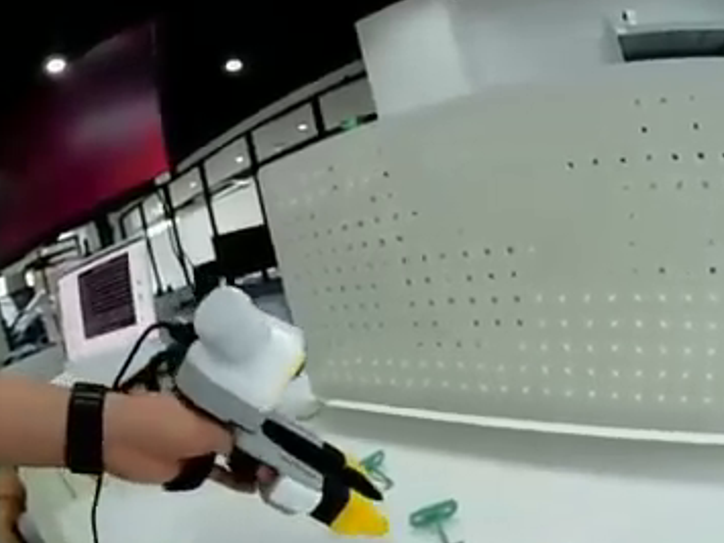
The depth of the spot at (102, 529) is 38.1 centimetres.
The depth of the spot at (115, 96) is 67.6 centimetres.
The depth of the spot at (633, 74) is 30.6 centimetres.
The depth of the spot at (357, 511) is 26.7 centimetres.
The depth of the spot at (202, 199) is 535.8 centimetres.
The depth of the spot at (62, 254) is 477.4 centimetres.
